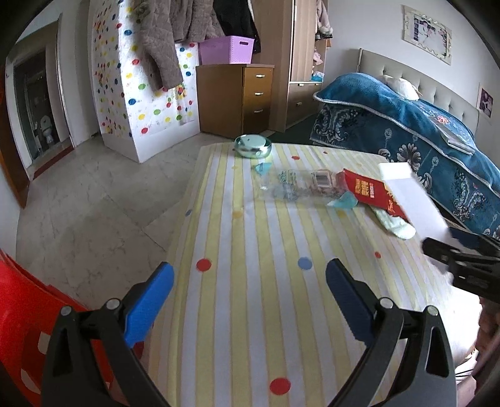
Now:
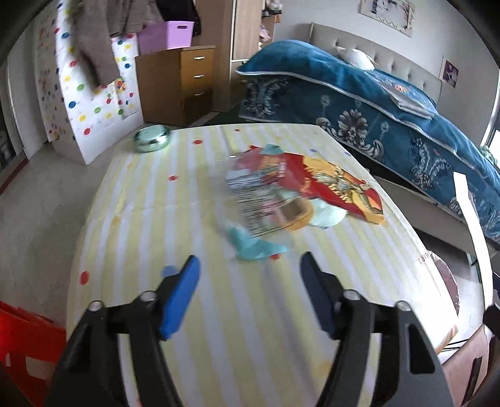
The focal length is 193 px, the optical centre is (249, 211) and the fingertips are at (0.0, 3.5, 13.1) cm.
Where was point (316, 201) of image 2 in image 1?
[398, 219]
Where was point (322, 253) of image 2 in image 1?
[405, 259]
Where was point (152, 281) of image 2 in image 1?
[290, 272]
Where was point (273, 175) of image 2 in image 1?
[366, 195]
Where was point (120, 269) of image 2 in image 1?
[252, 259]
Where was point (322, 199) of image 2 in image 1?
[401, 218]
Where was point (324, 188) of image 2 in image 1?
[402, 210]
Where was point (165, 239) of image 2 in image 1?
[294, 236]
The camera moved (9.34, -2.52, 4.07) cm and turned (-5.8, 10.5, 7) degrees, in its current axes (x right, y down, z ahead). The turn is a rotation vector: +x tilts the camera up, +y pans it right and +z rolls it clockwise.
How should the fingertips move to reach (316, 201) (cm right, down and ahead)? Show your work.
Same point in image 1: (398, 219)
Lens distortion: too large to triangulate
Depth by eye ~ 20.8 cm
Right of the camera ~ 7.5 cm
Down from the camera ~ -1.2 cm
Offset = (right, down, depth) - fingertips = (7.5, -1.2, 20.8) - (0.0, 3.5, 13.1) = (7.5, -4.7, 7.7) cm
Would closing now pinch that exact spot? no
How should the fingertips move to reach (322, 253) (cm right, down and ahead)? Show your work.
Same point in image 1: (405, 259)
Lens distortion: too large to triangulate
Depth by eye ~ 17.5 cm
Right of the camera ~ 7.1 cm
Down from the camera ~ 4.0 cm
Offset = (right, down, depth) - fingertips = (7.1, 4.0, 17.5) - (0.0, 3.5, 13.1) = (7.1, 0.5, 4.4) cm
Would closing now pinch that exact spot? no
